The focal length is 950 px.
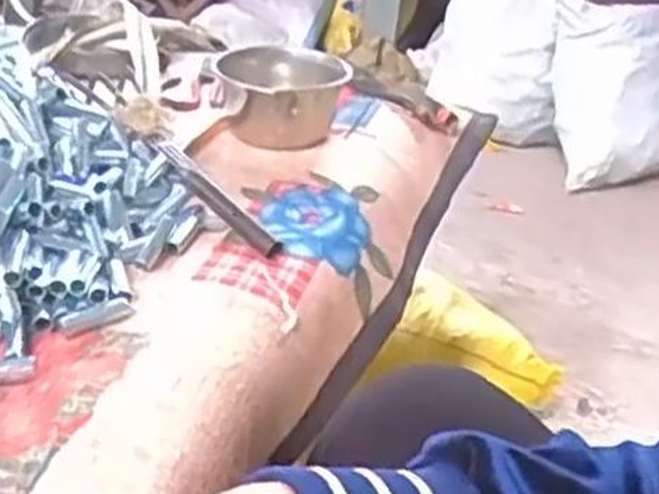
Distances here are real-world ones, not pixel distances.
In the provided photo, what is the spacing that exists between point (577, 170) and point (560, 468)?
2110 millimetres

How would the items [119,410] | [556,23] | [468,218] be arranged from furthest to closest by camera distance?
[556,23] > [468,218] > [119,410]

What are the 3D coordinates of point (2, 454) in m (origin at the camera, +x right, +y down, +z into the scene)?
(-0.158, 0.100, 0.455)

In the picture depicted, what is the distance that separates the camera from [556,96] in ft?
7.704

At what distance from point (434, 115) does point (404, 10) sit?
1.897 m

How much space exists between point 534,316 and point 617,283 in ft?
0.697

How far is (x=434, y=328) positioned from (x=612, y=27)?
1.204 metres

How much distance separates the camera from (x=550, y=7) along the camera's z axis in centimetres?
227.6

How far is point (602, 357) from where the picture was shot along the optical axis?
1602mm

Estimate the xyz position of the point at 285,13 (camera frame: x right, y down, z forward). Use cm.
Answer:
(-12.4, -66.2, 265.9)

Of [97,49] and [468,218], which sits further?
[468,218]

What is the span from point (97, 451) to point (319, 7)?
94.35 inches

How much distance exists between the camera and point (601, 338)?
168.2 centimetres

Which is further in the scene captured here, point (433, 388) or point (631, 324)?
point (631, 324)

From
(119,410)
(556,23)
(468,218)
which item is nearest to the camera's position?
(119,410)

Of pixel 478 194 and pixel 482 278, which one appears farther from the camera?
pixel 478 194

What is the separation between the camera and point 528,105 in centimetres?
242.2

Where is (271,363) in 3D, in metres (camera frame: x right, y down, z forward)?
(-0.036, 0.072, 0.586)

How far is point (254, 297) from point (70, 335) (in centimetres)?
11.7

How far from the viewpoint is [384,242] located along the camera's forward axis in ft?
2.530

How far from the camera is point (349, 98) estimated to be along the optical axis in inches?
38.10

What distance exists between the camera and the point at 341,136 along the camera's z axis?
871mm

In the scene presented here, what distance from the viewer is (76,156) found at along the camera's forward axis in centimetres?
66.2
